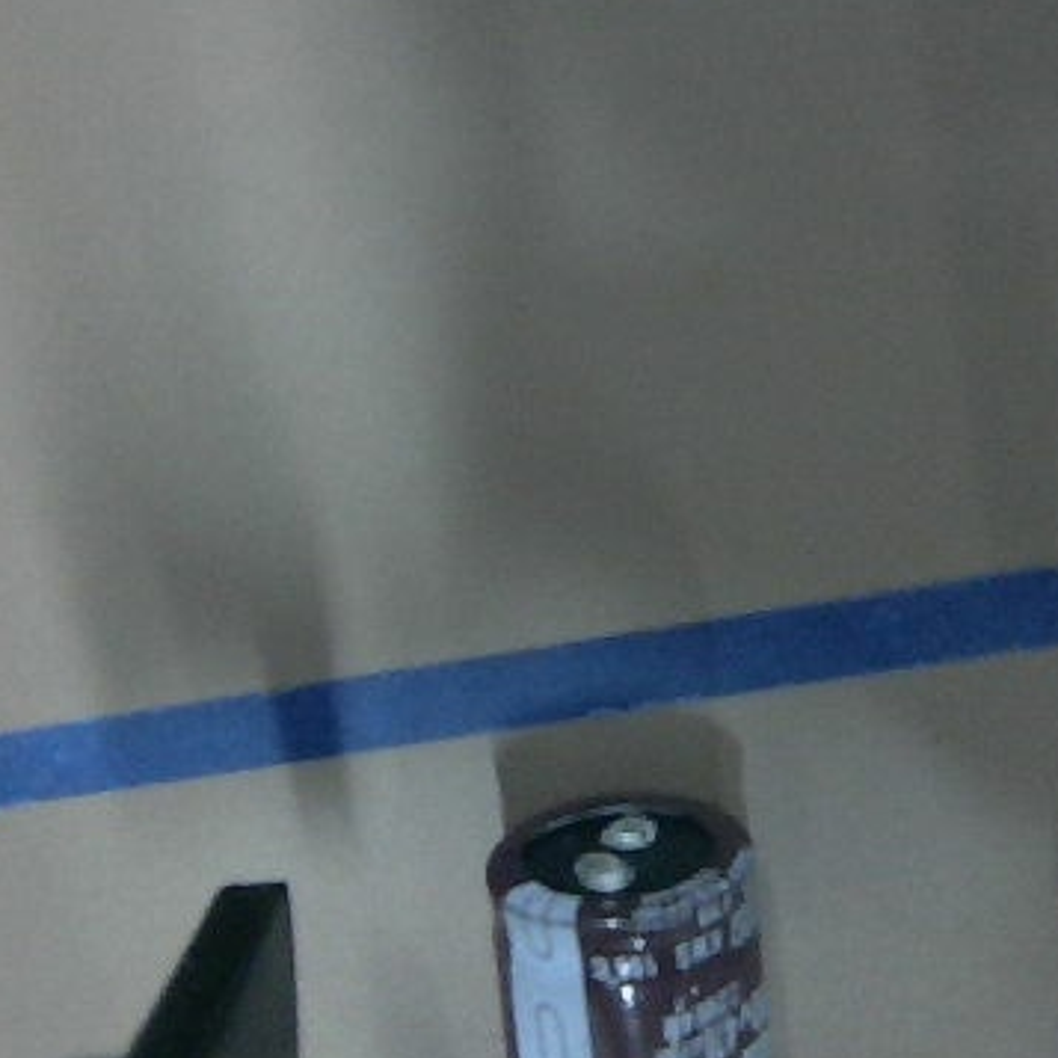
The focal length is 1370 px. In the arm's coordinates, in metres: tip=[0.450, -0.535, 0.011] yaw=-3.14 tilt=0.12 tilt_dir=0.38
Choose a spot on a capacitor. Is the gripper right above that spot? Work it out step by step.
Capacitor: at (635, 1020)
Going straight down, the gripper lands at: (695, 909)
Gap right in the picture ≈ -0.005 m
Gap up in the picture ≈ -0.002 m
Picture right, in the arm's axes = (cos(yaw), sin(yaw)) = (cos(-3.14), sin(-3.14)) = (-1.000, -0.002)
Picture up, in the arm's axes = (-sin(yaw), cos(yaw)) = (0.002, -1.000)
Move = gap right × picture right + gap up × picture up = -0.005 × (-1.000, -0.002) + (-0.002) × (0.002, -1.000) = (0.005, 0.002) m
Goal = tip + move = (0.450, -0.535) + (0.005, 0.002) = (0.455, -0.533) m
Distance to move = √(0.005² + 0.002²) = 0.005 m
Lined up (within 0.02 m)? 0.005 < 0.02, so yes
